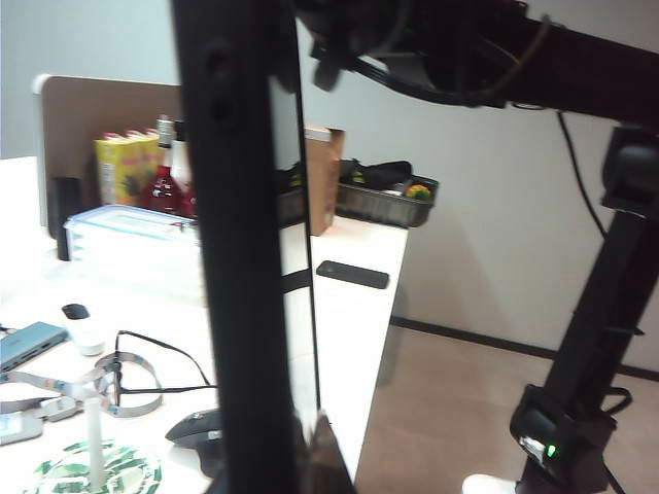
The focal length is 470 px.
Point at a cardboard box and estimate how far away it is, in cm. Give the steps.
Position in the image: (323, 143)
Opposite edges: (324, 128), (324, 230)
Apparent size = 230 − 128 = 102 px
Real size ≈ 29.6 cm
Depth = focal length × real size ÷ apparent size = 470 × 29.6 ÷ 102 = 136.4 cm
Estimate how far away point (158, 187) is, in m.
1.019
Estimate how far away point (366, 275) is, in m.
1.073
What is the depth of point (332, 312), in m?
0.880
